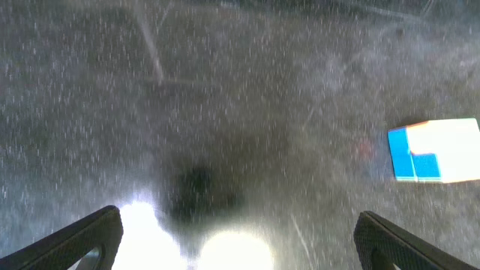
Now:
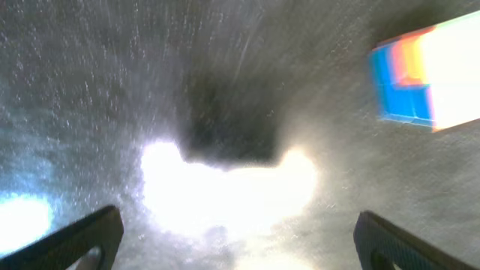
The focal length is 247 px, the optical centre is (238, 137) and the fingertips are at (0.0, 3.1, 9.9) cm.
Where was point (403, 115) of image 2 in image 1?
[408, 176]
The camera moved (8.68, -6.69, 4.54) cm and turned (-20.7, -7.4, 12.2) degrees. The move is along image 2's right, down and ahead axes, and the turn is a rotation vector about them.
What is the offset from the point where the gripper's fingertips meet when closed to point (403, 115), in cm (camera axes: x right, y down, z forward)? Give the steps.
Same point in image 1: (408, 176)
Lens distortion: small
Without the rotation = (408, 176) rotated by (20.7, 7.4, -12.2) degrees = (463, 39)
Parallax in y = 39 - 115 = -76 px
Pixels from centre = 39 - 137 = -98 px
Depth = (focal length · move down - pixels from centre · move ahead) / parallax = (247 · (-6.69) - (-98) · 4.54) / (-76) = (-1652.43 - (-444.92)) / (-76) = -1207.51 / (-76) = 15.9 cm
Right of the camera = (x - centre x) · depth / focal length = (403 - 238) · 15.9 / 247 = 10.6 cm
Down from the camera = (y - centre y) · depth / focal length = (115 - 137) · 15.9 / 247 = -1.4 cm
Offset = (right, down, depth) - fingertips = (10.6, -1.4, 15.9) - (0.0, 3.1, 9.9) = (10.6, -4.5, 6.0) cm
Between the fingers? no
